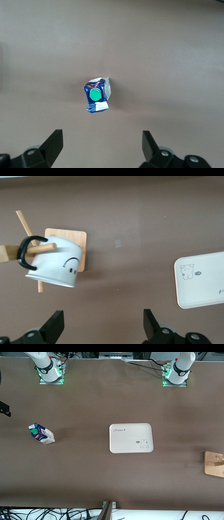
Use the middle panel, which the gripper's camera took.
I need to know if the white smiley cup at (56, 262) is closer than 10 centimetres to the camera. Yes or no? no
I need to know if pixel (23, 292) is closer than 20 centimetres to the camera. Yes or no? no
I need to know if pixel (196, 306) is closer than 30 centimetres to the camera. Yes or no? no
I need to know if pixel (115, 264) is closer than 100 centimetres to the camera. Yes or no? yes
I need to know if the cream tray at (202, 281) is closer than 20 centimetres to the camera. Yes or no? no
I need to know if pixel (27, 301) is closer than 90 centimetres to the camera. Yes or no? yes
